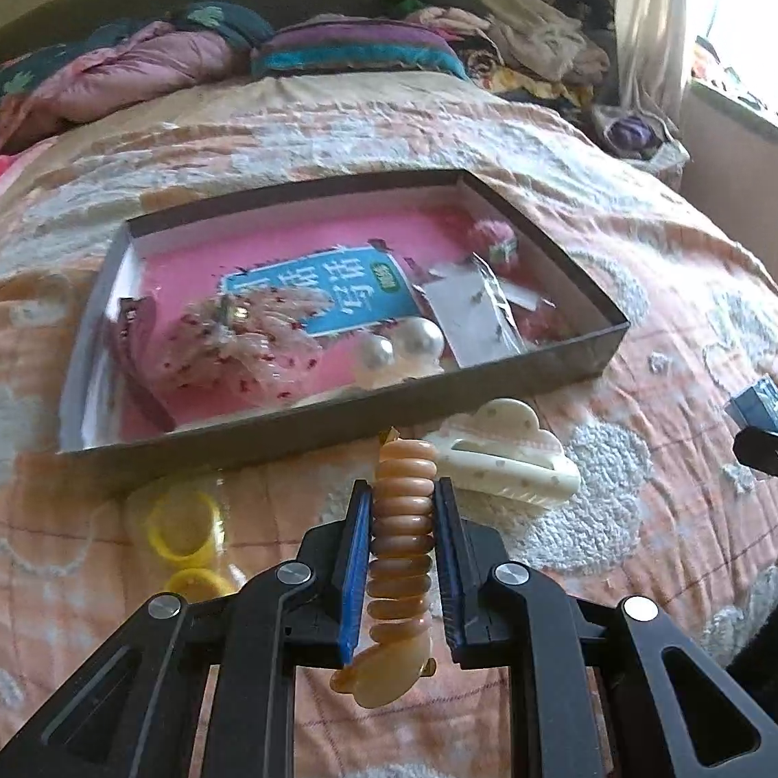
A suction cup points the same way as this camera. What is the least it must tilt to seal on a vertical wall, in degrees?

51

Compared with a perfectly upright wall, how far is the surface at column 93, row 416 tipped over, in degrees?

13

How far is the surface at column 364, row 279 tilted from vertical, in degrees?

87

